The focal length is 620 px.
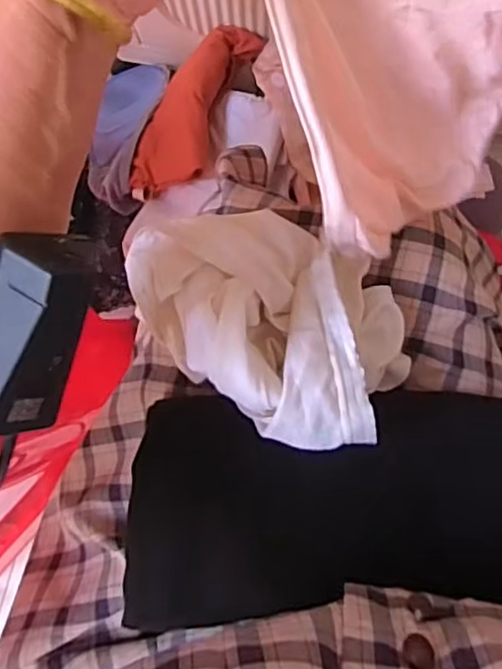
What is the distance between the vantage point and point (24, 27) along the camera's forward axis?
0.186 meters

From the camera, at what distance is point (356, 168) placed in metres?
0.303

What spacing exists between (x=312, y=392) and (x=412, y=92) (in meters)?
0.163

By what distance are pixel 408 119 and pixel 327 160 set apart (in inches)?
3.32

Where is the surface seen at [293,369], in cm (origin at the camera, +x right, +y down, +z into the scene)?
(2.1, 1.1, 31.5)

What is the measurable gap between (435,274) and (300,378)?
125mm

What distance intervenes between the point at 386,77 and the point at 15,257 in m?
0.206

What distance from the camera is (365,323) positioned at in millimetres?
356

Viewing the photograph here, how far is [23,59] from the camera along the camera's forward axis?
0.193 metres

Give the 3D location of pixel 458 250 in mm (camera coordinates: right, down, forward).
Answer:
(134, -57, 395)

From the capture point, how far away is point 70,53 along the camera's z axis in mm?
197

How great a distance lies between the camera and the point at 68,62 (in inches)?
7.81

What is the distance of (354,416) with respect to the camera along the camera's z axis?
0.316m

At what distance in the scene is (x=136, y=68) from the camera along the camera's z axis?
0.728 m

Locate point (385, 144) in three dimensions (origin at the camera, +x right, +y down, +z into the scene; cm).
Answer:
(7.3, -10.4, 31.7)

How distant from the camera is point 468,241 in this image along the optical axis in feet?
1.344
